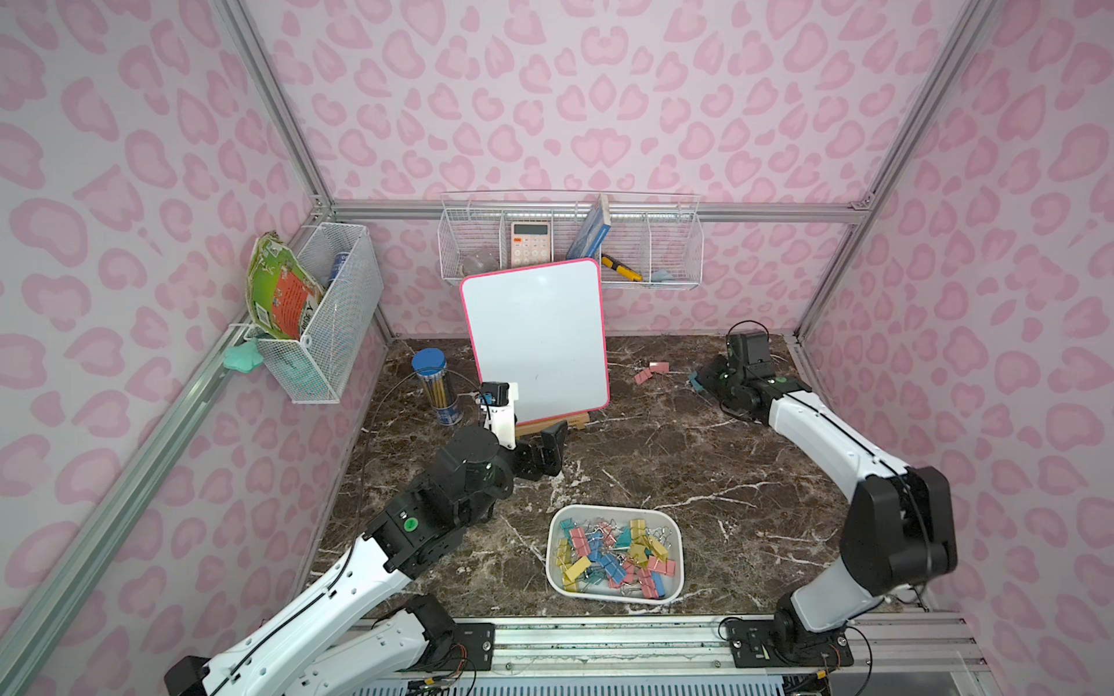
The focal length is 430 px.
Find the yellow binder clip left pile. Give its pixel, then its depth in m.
(571, 568), 0.777 m
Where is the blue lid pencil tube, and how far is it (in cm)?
(429, 364), 90.6 cm
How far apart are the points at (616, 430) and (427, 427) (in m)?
0.455
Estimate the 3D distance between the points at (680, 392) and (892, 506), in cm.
66.4
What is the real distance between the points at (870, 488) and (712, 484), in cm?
50.1
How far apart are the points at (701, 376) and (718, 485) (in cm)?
27.5
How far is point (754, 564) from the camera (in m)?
0.838
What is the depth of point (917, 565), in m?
0.457
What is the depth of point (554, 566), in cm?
82.6
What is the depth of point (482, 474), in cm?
48.9
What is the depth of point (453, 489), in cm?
47.8
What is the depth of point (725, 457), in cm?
98.5
